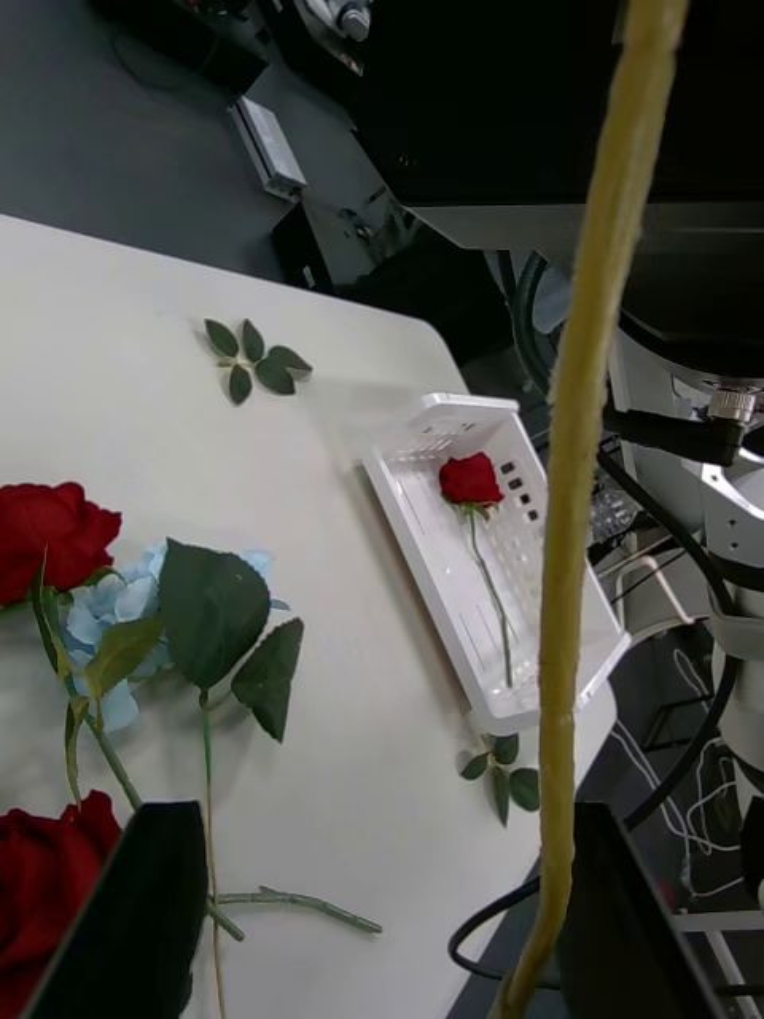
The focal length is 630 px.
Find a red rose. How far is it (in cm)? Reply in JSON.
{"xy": [75, 538], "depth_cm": 35.1}
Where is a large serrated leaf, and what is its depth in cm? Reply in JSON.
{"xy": [266, 680], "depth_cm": 42.9}
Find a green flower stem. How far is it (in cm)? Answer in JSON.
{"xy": [266, 897], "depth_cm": 41.7}
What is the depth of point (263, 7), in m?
3.066
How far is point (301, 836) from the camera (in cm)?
46.1
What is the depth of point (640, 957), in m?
0.083
